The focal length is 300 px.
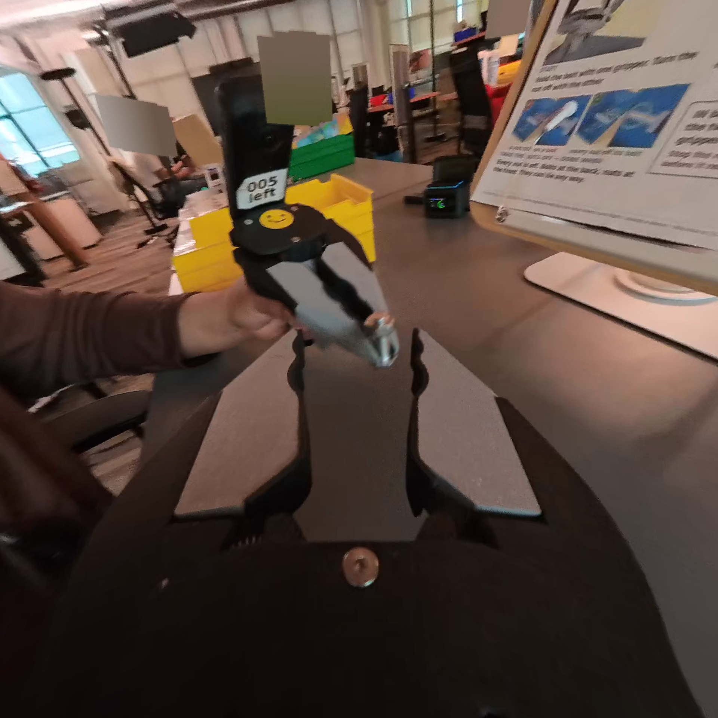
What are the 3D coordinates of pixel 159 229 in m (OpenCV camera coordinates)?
(-2.926, -1.906, 4.418)

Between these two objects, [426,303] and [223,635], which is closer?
[223,635]

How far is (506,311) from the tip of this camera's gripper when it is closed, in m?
0.241

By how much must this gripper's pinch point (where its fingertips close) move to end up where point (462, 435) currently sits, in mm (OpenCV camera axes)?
(28, 34, -73)

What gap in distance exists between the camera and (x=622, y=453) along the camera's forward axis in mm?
196

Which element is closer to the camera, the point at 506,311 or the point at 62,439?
the point at 506,311

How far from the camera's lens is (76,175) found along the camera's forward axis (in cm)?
493.3

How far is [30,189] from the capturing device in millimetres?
3627

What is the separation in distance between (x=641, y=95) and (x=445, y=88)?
643.0cm

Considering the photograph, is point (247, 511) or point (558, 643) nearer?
point (558, 643)

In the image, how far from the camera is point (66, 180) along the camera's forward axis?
4847 mm

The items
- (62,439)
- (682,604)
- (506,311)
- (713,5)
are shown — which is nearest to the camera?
(682,604)

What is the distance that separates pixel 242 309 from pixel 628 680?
30.0 cm

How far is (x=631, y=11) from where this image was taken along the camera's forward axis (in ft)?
0.719

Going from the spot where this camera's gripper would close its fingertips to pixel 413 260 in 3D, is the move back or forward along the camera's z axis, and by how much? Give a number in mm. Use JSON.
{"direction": "forward", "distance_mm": 310}

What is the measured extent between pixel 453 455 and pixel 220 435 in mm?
60

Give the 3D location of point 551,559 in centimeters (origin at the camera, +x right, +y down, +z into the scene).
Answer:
(3.5, 3.6, 5.4)

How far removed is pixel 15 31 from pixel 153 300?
23.119 ft

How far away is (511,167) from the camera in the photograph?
0.295 meters

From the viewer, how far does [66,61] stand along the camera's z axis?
4.334m

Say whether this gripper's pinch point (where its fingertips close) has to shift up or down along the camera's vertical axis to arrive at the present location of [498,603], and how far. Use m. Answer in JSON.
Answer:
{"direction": "down", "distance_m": 0.051}

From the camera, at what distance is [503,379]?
260 mm

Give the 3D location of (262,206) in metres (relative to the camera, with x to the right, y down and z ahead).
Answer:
(-0.078, -0.123, 0.244)

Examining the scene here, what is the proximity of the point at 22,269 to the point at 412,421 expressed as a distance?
2.845 ft

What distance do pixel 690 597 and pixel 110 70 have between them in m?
7.466

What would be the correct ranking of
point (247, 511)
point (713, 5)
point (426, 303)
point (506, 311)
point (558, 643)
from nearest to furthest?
point (558, 643) → point (247, 511) → point (713, 5) → point (506, 311) → point (426, 303)

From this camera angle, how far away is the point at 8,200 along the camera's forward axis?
3299mm
